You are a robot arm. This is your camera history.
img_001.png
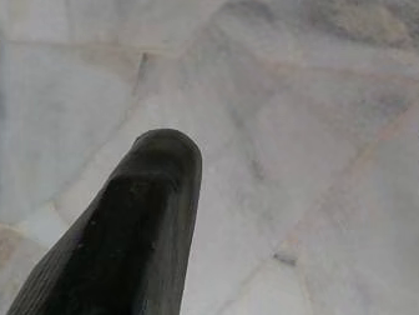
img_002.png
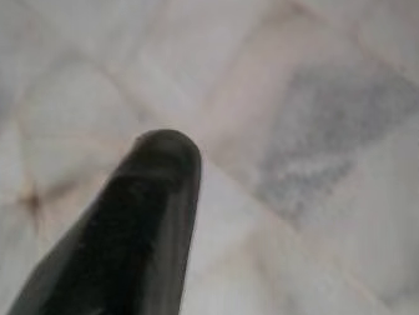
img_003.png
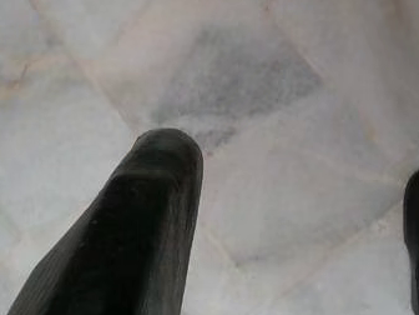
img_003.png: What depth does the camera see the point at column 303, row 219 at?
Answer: 64.9 centimeters.
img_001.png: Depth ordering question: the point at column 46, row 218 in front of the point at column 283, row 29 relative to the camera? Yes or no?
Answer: No.
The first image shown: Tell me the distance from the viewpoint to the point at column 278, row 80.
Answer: 72.9 centimeters.
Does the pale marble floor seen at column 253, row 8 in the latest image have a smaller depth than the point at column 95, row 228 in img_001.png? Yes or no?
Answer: No.
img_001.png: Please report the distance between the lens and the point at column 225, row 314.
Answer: 71.6 centimeters.
